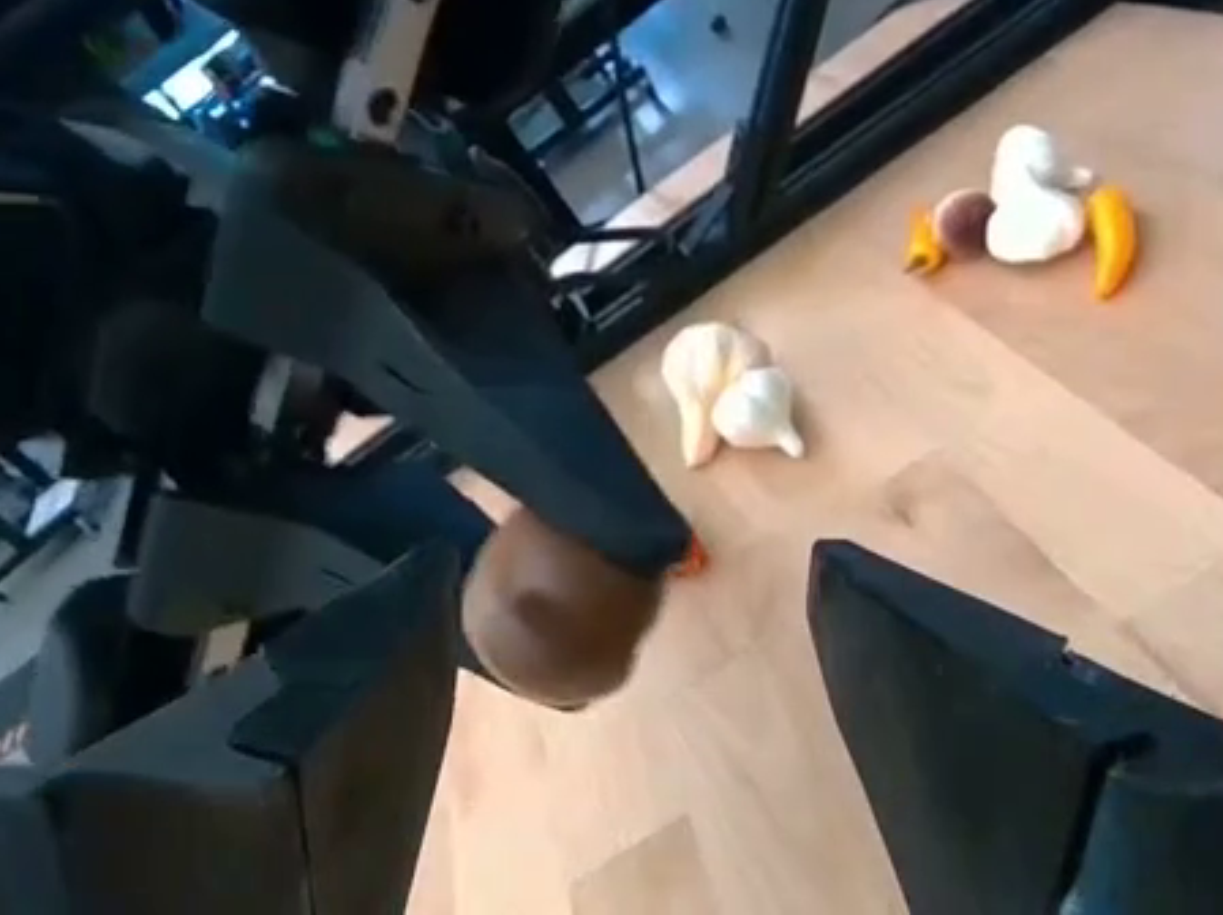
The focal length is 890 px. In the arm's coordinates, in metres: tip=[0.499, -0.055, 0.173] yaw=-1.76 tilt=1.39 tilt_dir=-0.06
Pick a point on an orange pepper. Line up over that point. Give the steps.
Orange pepper: pixel (1109, 205)
Spot straight below the gripper: below the image
Gap right in the image ~ 0.144 m
Gap up in the image ~ 0.253 m
Image right, in the arm's axes = (cos(yaw), sin(yaw)) = (cos(-1.76), sin(-1.76)) = (-0.188, -0.982)
Image up, in the arm's axes = (-sin(yaw), cos(yaw)) = (0.982, -0.188)
Move = gap right * image right + gap up * image up = 0.144 * (-0.188, -0.982) + 0.253 * (0.982, -0.188) = (0.221, -0.189) m
Target = tip + move = (0.499, -0.055) + (0.221, -0.189) = (0.720, -0.244) m
Distance to move = sqrt(0.221**2 + (-0.189)**2) = 0.291 m
Already lined up (within 0.02 m)? 0.291 >= 0.02, so no
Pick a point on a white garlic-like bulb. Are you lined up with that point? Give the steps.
White garlic-like bulb: pixel (753, 412)
Spot straight below the gripper: below the image
Gap right in the image ~ -0.013 m
Gap up in the image ~ 0.235 m
Image right, in the arm's axes = (cos(yaw), sin(yaw)) = (cos(-1.76), sin(-1.76)) = (-0.188, -0.982)
Image up, in the arm's axes = (-sin(yaw), cos(yaw)) = (0.982, -0.188)
Move = gap right * image right + gap up * image up = -0.013 * (-0.188, -0.982) + 0.235 * (0.982, -0.188) = (0.233, -0.031) m
Target = tip + move = (0.499, -0.055) + (0.233, -0.031) = (0.732, -0.086) m
Distance to move = sqrt(0.233**2 + (-0.031)**2) = 0.235 m
Lined up (within 0.02 m)? 0.235 >= 0.02, so no
